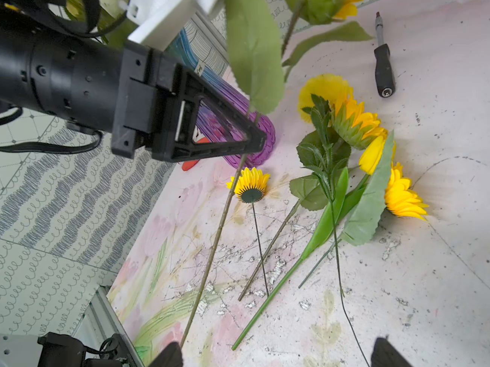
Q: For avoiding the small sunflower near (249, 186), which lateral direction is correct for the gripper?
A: Right
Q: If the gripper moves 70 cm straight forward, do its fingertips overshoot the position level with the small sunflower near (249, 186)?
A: Yes
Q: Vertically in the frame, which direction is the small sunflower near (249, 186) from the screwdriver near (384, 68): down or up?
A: Down
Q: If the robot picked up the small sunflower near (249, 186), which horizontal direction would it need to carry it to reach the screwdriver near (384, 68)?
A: Right
